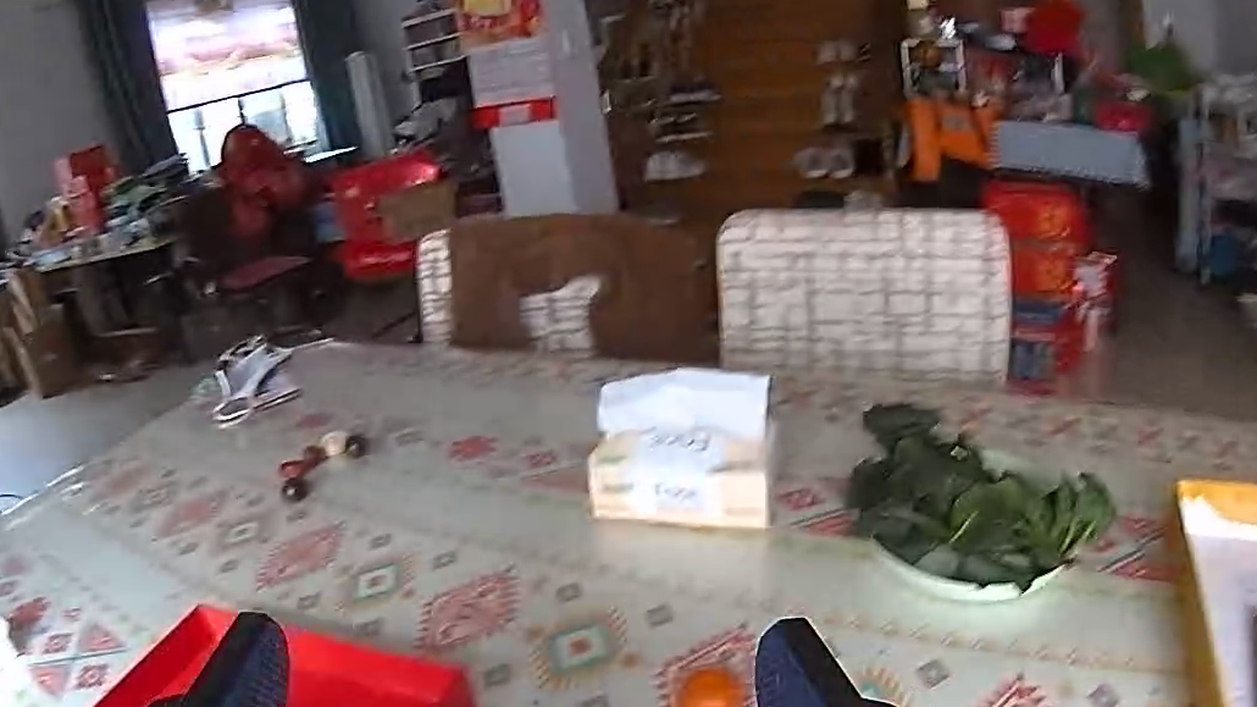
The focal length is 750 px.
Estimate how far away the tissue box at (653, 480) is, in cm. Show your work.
True size ~ 13.7 cm
Opposite edges: (588, 480), (769, 480)
Size in the image = 769 - 588 = 181 px
Depth = focal length * true size / size in the image = 750 * 13.7 / 181 = 56.8 cm
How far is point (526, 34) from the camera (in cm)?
252.8
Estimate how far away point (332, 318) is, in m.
3.61
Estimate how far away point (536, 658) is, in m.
0.47
